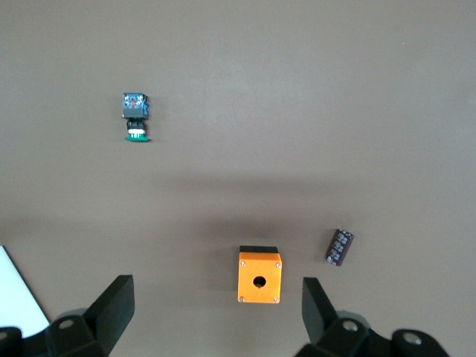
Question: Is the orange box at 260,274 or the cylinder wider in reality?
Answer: orange box

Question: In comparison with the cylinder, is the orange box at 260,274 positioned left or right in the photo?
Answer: left

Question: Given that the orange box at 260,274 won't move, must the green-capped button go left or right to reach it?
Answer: right

